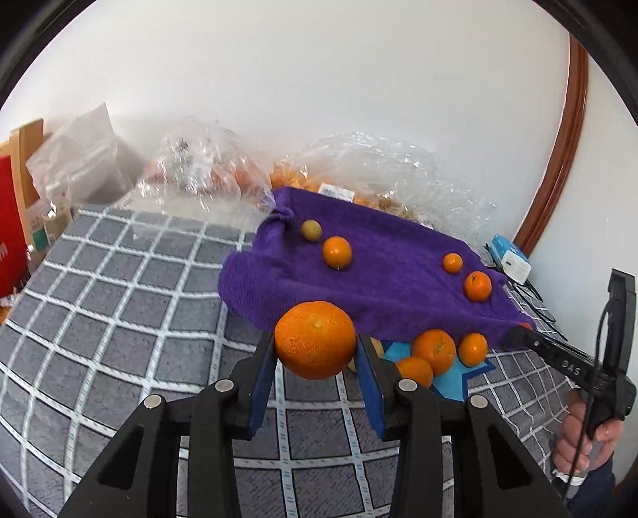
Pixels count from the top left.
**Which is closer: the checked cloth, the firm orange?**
firm orange

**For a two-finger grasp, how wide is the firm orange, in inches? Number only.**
1.5

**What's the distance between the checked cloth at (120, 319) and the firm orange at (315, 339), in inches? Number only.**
5.7

